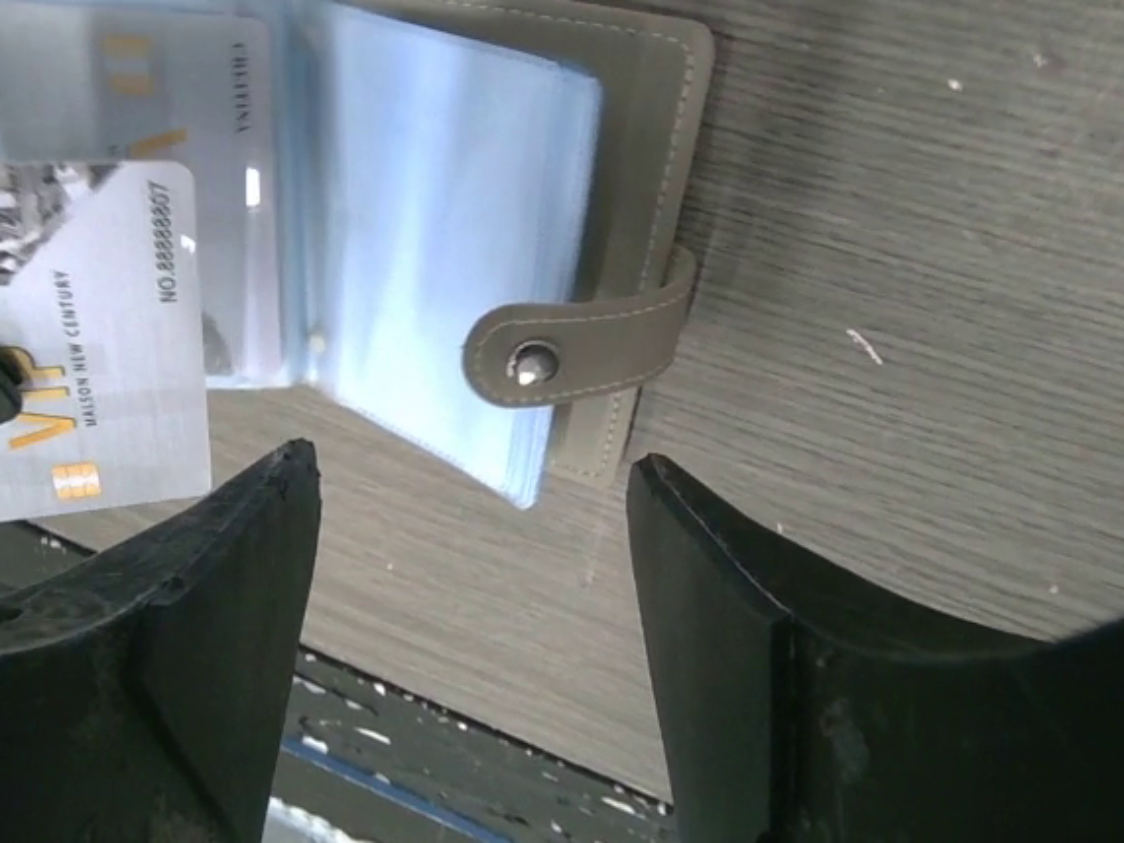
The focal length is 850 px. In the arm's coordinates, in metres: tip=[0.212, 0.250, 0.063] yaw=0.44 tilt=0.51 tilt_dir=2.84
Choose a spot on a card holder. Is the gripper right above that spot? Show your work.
Card holder: at (603, 339)
Spot straight below the gripper: (567, 334)
Gap right in the picture ≈ 0.016 m
Gap up in the picture ≈ 0.017 m
Picture right, in the arm's axes = (cos(yaw), sin(yaw)) = (cos(0.44), sin(0.44)) = (0.905, 0.426)
Picture up, in the arm's axes = (-sin(yaw), cos(yaw)) = (-0.426, 0.905)
Move = gap right · picture right + gap up · picture up = 0.016 · (0.905, 0.426) + 0.017 · (-0.426, 0.905) = (0.007, 0.022) m
Goal = tip + move = (0.212, 0.250) + (0.007, 0.022) = (0.219, 0.272) m
Length of the move = √(0.007² + 0.022²) = 0.023 m
Lined up (within 0.02 m)? 0.023 ≥ 0.02, so no
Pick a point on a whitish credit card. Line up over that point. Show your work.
Whitish credit card: at (16, 257)
Spot straight below the gripper: (567, 334)
Gap right in the picture ≈ -0.068 m
Gap up in the picture ≈ 0.037 m
Picture right, in the arm's axes = (cos(yaw), sin(yaw)) = (cos(0.44), sin(0.44)) = (0.905, 0.426)
Picture up, in the arm's axes = (-sin(yaw), cos(yaw)) = (-0.426, 0.905)
Move = gap right · picture right + gap up · picture up = -0.068 · (0.905, 0.426) + 0.037 · (-0.426, 0.905) = (-0.077, 0.005) m
Goal = tip + move = (0.212, 0.250) + (-0.077, 0.005) = (0.135, 0.255) m
Length of the move = √((-0.077)² + 0.005²) = 0.077 m
Lined up already (within 0.02 m)? 0.077 ≥ 0.02, so no
